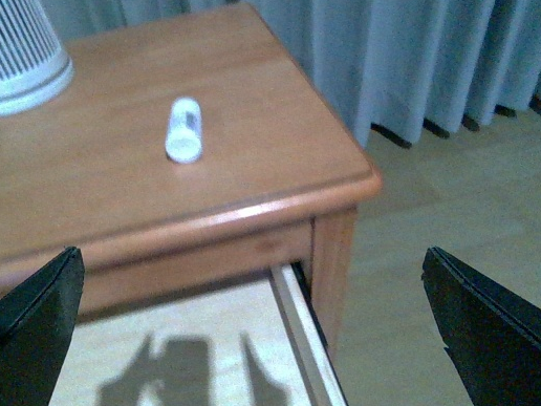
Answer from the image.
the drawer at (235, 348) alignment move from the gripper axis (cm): 0.9 to the right, then 27.2 down
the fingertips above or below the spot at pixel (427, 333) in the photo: above
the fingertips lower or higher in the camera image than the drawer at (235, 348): higher
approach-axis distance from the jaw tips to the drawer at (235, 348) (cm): 17.9
